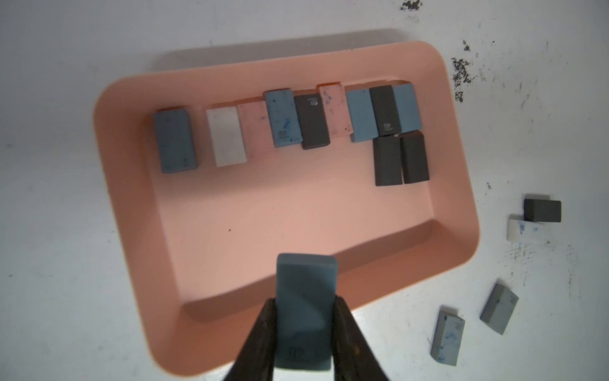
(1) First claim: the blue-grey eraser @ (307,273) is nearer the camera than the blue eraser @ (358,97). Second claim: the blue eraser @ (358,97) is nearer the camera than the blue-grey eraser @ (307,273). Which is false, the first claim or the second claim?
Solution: The second claim
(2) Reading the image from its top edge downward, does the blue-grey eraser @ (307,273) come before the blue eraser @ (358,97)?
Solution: No
